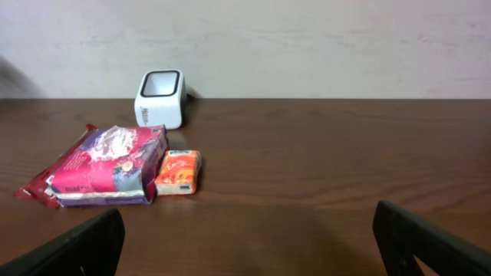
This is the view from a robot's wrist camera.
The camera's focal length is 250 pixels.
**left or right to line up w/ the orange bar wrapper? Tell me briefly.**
Looks like left.

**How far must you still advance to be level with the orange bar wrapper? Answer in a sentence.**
That'd be 8.8 inches.

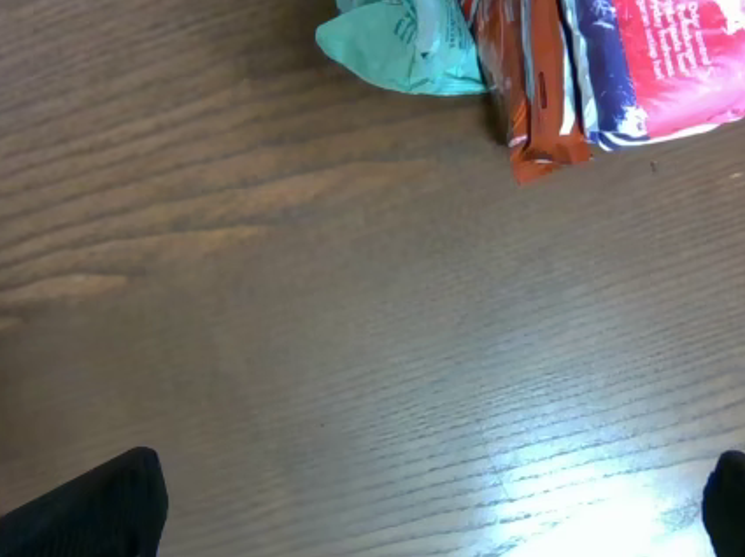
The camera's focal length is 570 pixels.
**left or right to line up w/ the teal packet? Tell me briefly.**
Looks like left.

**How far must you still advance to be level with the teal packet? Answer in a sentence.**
That'd be 6.8 inches.

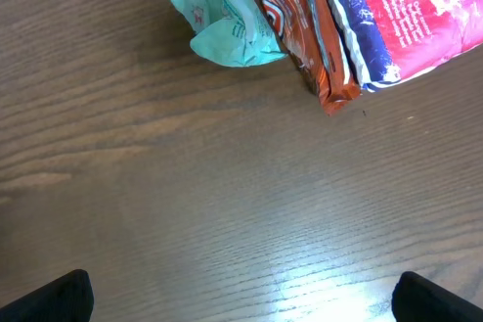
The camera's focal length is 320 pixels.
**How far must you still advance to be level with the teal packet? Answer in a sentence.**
That'd be 6.7 inches.

